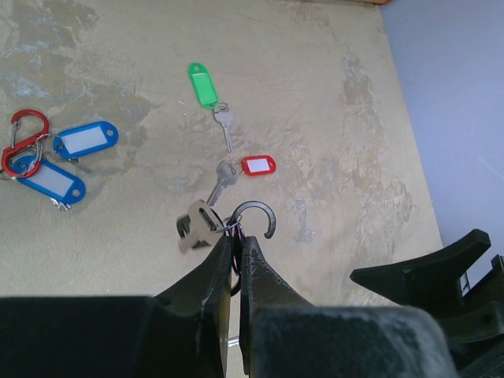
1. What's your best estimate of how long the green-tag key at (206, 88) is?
5.0 centimeters.
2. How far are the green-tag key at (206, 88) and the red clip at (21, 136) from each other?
16.5 centimeters.
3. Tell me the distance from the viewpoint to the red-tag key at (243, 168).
33.1 centimeters.
